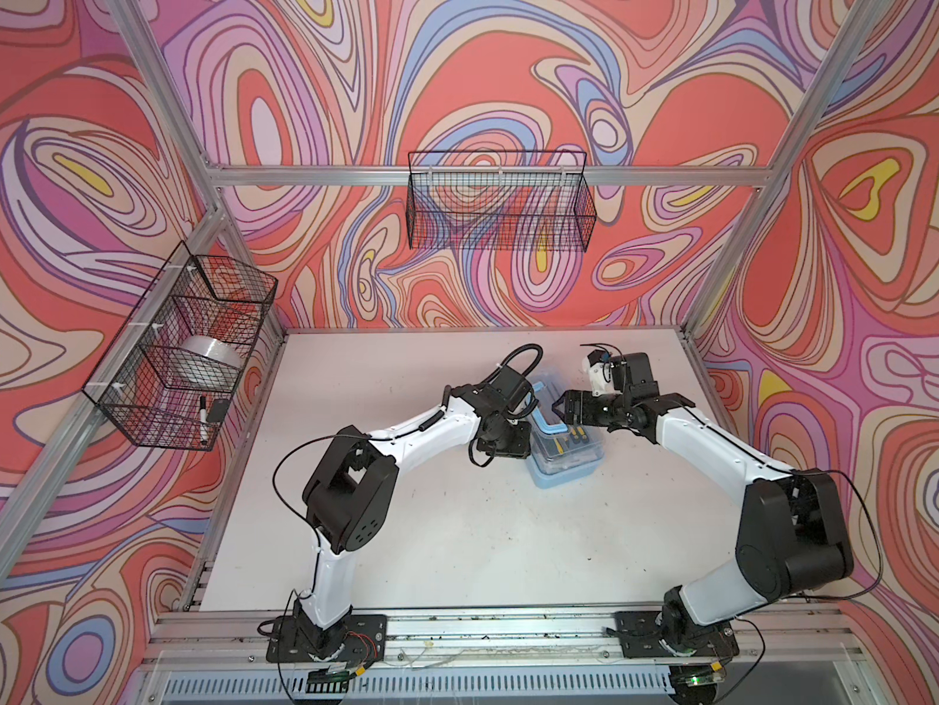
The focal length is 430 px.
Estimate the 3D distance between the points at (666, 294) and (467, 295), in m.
0.556
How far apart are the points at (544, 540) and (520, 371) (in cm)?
36.6
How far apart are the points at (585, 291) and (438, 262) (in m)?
0.415
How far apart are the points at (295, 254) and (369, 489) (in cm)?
79.4
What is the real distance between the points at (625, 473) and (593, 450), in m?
0.121
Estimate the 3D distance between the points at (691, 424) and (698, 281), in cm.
72.6
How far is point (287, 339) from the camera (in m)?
1.224
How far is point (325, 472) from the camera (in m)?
0.527
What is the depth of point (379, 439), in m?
0.533
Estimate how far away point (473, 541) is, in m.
0.866
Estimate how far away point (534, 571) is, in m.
0.823
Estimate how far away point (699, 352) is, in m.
1.259
